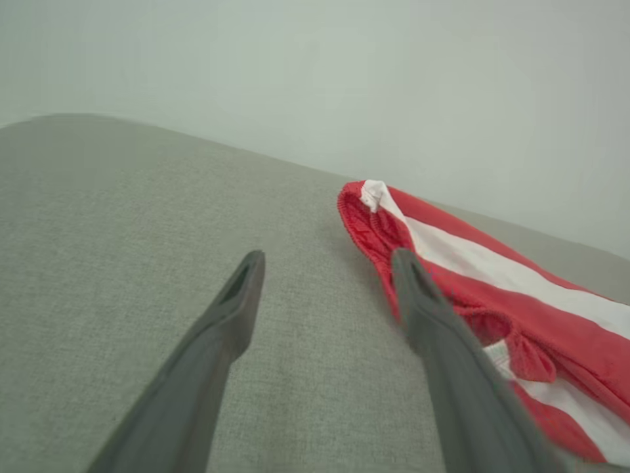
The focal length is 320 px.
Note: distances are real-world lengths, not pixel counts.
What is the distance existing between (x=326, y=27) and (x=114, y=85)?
389mm

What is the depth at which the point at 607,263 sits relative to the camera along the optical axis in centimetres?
49.6

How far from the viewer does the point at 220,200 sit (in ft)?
1.020

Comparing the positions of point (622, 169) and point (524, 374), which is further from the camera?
point (622, 169)

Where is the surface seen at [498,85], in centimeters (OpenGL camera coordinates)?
(33.7, 27.7, -56.6)

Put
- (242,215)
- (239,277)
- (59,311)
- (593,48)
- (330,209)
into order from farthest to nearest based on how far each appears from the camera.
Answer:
(593,48) → (330,209) → (242,215) → (59,311) → (239,277)

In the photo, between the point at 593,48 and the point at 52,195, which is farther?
the point at 593,48

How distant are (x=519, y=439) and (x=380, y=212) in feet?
0.733

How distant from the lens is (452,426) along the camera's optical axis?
61 millimetres

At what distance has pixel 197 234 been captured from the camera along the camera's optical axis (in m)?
0.264

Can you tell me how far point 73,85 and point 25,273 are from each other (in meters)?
0.540

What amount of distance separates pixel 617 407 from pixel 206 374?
0.919 feet

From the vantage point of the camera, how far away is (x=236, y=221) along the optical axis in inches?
11.45

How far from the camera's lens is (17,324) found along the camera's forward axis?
0.175 metres

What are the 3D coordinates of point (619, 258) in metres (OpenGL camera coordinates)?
(0.577, -0.041, -0.554)

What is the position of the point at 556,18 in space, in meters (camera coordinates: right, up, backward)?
(0.409, 0.371, -0.512)

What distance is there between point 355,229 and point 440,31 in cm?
46.3

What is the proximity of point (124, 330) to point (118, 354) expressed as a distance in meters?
0.016

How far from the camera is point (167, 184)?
0.314m

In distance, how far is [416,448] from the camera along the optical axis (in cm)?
17.5

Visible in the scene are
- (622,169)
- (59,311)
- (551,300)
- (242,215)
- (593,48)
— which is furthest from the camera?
(622,169)

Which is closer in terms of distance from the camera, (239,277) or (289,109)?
(239,277)

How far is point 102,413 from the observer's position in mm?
154
